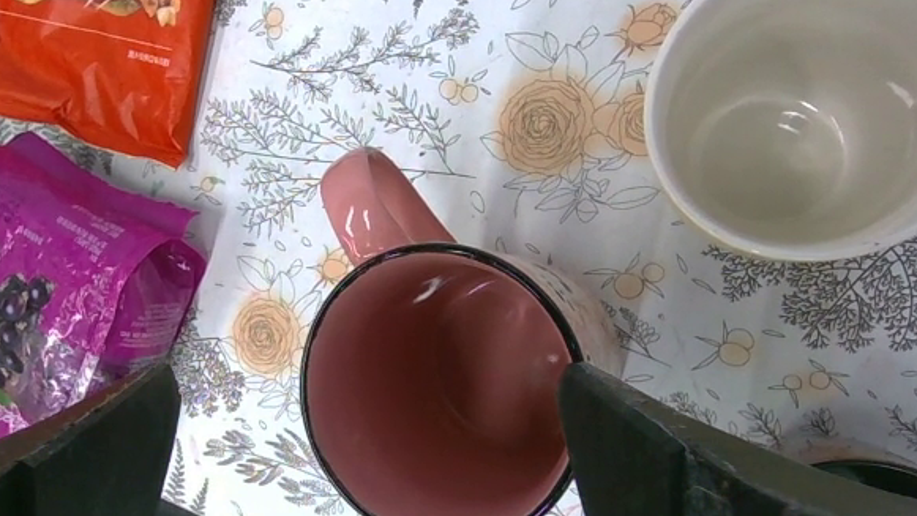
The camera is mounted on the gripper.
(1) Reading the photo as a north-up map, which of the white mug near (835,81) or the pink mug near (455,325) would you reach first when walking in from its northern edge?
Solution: the white mug
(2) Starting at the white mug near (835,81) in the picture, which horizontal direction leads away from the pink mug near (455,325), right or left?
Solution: right
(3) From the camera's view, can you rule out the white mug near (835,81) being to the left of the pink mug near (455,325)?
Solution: yes
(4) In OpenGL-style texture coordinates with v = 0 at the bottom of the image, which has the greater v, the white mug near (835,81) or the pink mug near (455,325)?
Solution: the white mug
